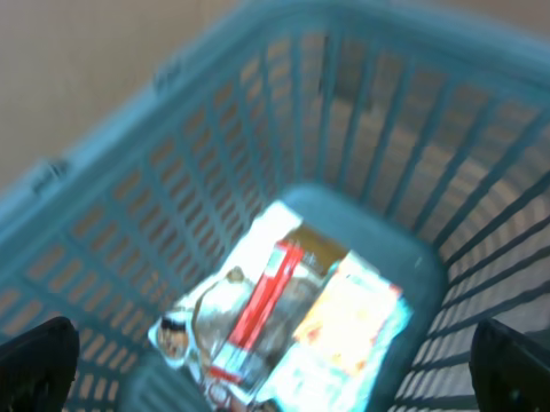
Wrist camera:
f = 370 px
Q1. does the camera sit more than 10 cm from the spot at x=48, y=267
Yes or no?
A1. yes

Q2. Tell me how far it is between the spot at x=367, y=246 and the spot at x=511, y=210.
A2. 17.4 cm

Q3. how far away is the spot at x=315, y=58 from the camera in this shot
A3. 34.7 cm

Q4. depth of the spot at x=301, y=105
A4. 38.9 cm

